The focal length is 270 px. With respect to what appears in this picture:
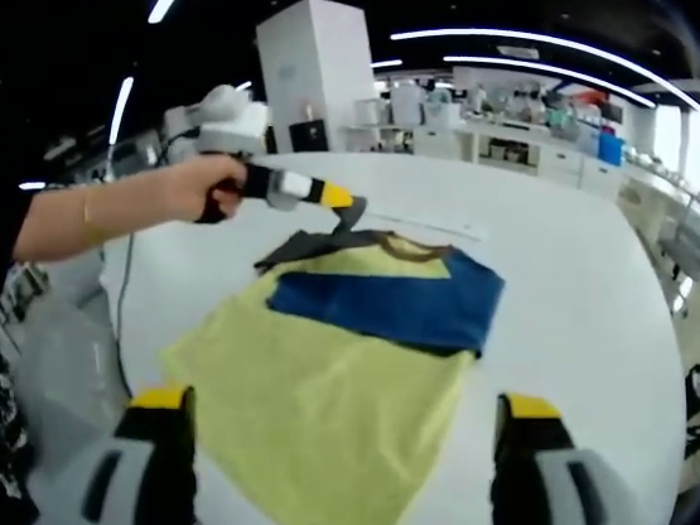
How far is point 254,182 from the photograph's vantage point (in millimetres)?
240

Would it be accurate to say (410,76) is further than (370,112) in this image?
Yes

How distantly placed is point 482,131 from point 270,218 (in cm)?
217.1

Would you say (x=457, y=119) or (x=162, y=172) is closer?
(x=162, y=172)

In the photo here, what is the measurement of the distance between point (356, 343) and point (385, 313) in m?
0.058

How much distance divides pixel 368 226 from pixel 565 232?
455mm

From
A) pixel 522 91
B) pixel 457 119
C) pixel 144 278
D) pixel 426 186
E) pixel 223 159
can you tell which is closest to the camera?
pixel 223 159

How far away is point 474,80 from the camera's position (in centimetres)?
489.1

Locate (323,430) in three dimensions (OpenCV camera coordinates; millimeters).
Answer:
(-23, 156, 211)

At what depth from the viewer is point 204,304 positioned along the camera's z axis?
0.388 metres

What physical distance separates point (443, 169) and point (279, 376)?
855 mm

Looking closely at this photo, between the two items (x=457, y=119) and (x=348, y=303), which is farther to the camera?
(x=457, y=119)

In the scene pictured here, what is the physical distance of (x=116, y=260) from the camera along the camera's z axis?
2.019 ft

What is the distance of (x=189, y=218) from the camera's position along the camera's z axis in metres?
0.221

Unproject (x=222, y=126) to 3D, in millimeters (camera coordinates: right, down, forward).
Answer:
(-120, -131, 209)

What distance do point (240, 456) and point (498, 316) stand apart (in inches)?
13.28

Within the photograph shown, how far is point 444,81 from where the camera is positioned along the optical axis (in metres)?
5.284

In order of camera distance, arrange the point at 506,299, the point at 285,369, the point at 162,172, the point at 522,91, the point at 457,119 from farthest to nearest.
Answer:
1. the point at 522,91
2. the point at 457,119
3. the point at 506,299
4. the point at 285,369
5. the point at 162,172

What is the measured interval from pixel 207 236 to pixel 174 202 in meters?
0.477

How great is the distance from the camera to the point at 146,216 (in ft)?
0.590

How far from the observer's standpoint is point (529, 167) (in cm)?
360.2

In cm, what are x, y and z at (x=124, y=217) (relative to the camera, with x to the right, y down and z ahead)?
(-19.2, -4.0, 16.4)

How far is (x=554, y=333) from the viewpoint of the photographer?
25.6 centimetres
